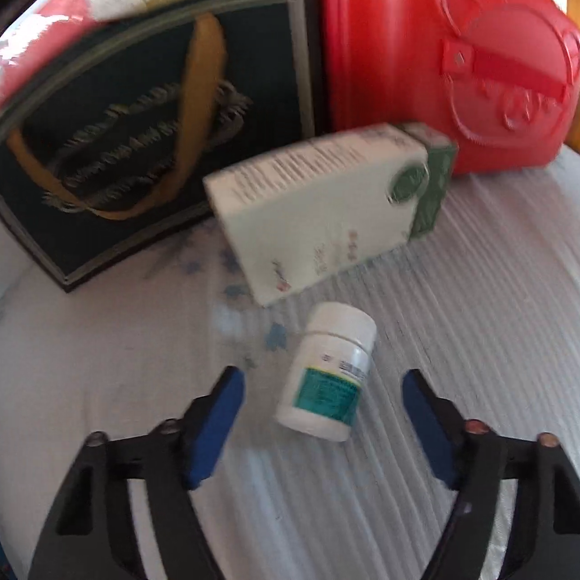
Operator: For a 0.07 meters opening, is the white pill bottle at (332, 364) narrow enough? (yes/no)
Robot: yes
Operator: Quick one: depth of the white pill bottle at (332, 364)? Answer in metres.
Robot: 0.113 meters
Operator: Please tell me the depth of the red toy suitcase at (387, 76) as seen from the camera. Answer in metres.
Robot: 0.124 meters
Operator: Please report the distance between the lens and the small white box at (302, 211). Answer in metres.
Robot: 0.120 meters
